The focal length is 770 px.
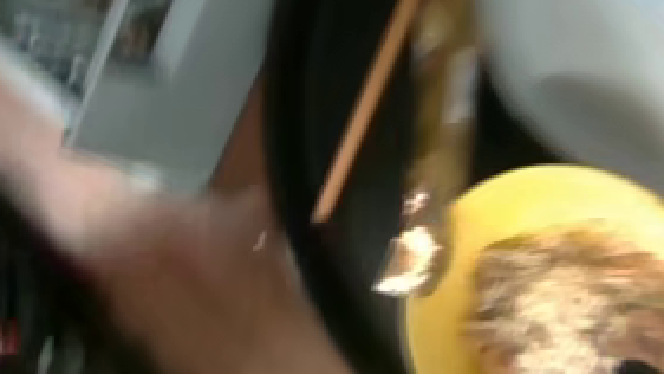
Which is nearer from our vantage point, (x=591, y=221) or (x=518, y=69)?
(x=591, y=221)

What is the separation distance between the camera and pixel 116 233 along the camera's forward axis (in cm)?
49.1

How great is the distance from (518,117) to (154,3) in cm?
17.7

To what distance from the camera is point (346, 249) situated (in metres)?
0.39

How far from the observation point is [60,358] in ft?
1.57

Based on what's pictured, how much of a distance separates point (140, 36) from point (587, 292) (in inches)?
9.04

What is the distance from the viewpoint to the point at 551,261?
320 mm

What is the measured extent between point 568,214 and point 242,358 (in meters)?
0.21

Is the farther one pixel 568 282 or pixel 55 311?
pixel 55 311

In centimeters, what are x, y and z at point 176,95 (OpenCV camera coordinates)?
(-8.0, -4.7, 39.1)

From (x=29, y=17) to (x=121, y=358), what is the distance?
240 mm

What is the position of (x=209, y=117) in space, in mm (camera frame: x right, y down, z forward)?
(-67, -38, 416)

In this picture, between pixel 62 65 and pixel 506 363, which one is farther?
pixel 62 65

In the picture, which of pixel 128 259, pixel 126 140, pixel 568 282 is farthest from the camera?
pixel 128 259

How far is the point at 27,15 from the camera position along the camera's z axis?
0.52 metres

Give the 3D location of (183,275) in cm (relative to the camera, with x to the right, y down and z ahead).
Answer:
(-8.8, 5.2, 45.9)

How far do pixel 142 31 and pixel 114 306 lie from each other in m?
0.20

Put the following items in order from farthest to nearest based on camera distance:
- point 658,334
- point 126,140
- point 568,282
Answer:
point 126,140 > point 568,282 > point 658,334

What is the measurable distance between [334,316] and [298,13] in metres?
0.16

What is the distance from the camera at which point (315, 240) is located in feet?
1.30

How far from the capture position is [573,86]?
0.33 m

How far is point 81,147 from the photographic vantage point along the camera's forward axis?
367 mm

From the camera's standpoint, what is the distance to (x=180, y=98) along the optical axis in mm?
395
